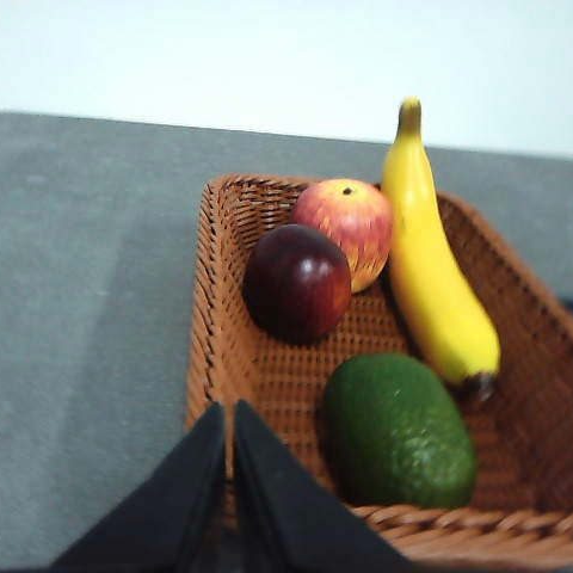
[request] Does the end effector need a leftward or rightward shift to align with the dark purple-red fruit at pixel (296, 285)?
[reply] right
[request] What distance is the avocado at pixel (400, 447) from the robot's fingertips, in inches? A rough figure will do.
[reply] 4 inches
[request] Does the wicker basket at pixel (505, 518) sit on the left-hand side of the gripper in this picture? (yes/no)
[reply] no
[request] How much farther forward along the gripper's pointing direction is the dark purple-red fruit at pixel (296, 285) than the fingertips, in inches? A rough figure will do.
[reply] 7 inches
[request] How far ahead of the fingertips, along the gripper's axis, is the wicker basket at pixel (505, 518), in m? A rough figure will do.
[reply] 0.03 meters
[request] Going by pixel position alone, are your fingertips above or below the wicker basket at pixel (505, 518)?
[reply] above
